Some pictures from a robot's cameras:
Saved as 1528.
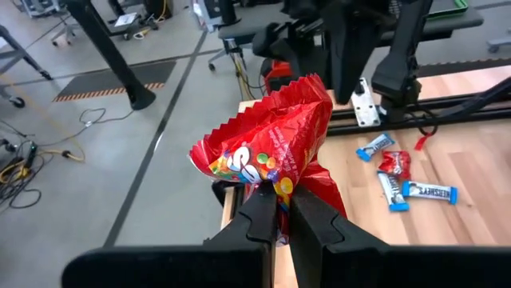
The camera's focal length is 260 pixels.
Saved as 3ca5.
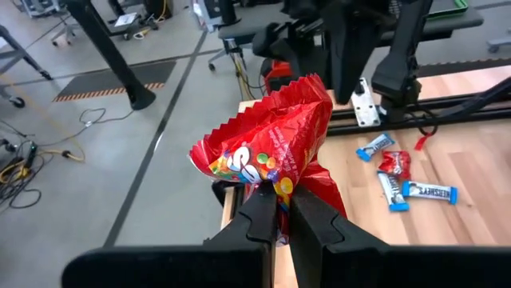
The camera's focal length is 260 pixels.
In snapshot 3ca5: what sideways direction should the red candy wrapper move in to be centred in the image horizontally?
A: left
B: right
A
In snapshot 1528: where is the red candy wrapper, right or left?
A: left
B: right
B
